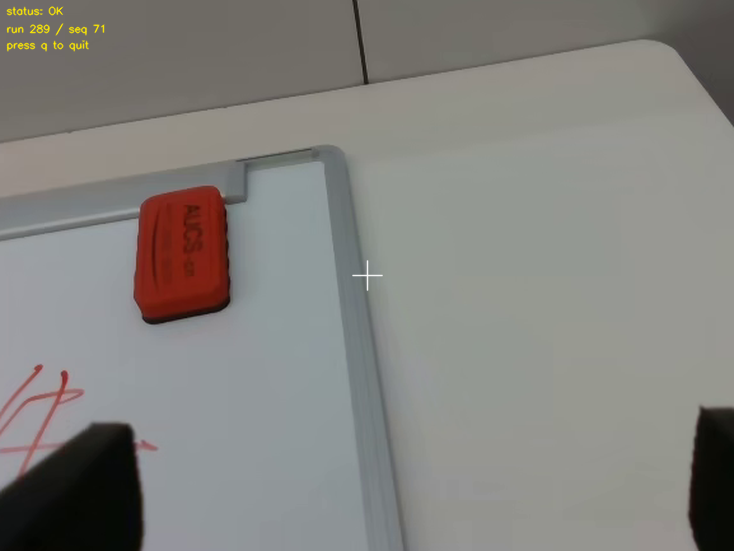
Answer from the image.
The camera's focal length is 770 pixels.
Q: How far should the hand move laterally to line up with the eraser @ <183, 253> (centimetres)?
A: Left by 12.9 cm.
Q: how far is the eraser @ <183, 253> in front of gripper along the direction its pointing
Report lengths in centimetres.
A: Around 37.5 cm.
